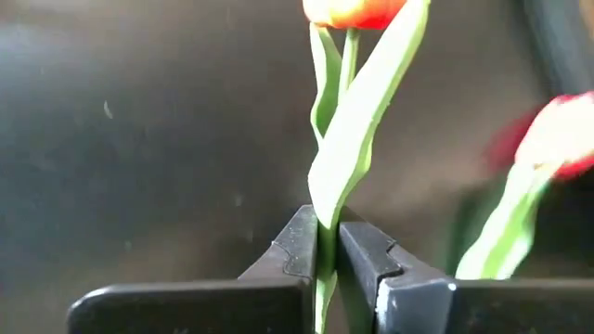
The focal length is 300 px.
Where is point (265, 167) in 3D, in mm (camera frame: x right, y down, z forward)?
(-22, 0, 180)

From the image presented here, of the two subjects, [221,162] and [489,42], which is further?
[489,42]

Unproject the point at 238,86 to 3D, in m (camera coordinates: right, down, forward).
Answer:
(-0.040, -0.049, 0.185)

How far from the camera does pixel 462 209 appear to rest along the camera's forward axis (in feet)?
0.609

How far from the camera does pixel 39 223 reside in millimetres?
166

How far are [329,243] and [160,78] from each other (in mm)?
151

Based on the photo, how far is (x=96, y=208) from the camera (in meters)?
0.170

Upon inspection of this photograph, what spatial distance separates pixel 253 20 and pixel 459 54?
0.136 m

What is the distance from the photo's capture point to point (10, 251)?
16.4cm

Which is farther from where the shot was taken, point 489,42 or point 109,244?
point 489,42

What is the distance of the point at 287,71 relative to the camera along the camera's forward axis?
18.8cm

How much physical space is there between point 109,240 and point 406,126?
18.7 cm

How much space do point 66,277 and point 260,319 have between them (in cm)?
18.4

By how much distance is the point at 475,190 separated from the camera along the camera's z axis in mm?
188

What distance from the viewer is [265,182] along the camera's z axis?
0.586ft

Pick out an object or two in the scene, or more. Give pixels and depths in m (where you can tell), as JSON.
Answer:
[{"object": "orange tulip", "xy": [357, 11]}, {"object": "red-pink tulip", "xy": [555, 137], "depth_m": 0.166}]

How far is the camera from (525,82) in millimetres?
200
